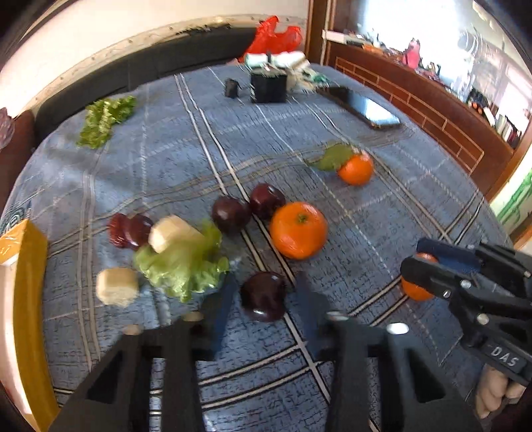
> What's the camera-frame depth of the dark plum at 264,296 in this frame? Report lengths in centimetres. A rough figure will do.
11
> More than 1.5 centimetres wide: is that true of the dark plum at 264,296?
Yes
